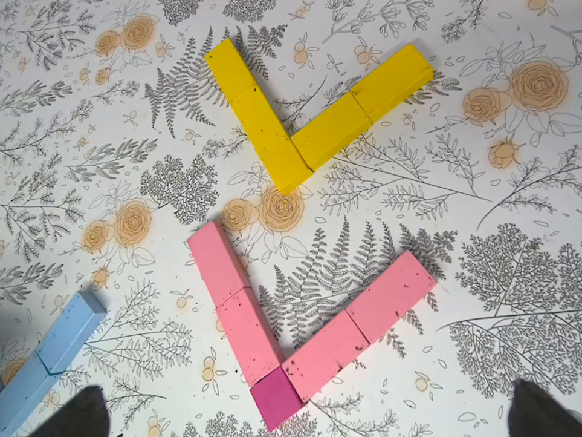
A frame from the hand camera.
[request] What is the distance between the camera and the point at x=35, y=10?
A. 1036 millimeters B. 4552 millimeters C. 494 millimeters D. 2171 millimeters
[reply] C
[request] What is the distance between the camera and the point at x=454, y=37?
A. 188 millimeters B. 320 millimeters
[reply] B
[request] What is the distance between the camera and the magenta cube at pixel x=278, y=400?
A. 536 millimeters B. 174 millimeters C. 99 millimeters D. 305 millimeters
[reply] D
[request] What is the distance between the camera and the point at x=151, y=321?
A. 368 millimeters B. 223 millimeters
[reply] A
